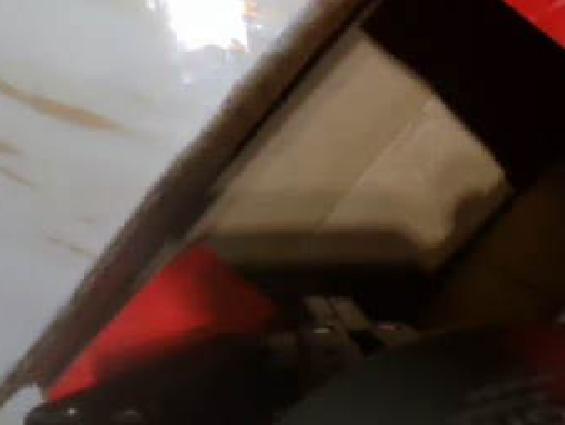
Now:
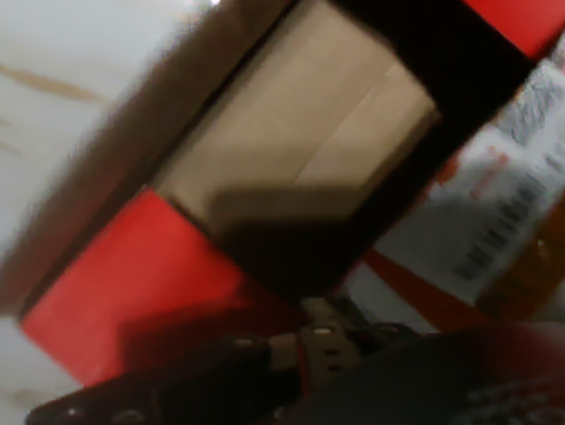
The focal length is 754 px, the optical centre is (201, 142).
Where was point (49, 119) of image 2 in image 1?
[63, 149]
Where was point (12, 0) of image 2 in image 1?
[29, 22]
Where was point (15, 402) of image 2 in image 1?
out of view
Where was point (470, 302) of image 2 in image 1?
hidden
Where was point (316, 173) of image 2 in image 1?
[350, 213]
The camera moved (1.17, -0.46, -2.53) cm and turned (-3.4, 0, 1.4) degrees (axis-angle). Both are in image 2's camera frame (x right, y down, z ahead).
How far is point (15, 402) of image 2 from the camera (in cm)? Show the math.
Match in image 1: out of view, so can't triangulate
Depth ~ 38.6 cm
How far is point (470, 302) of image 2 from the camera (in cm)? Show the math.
Match in image 1: hidden, so can't triangulate
Depth ~ 22.7 cm
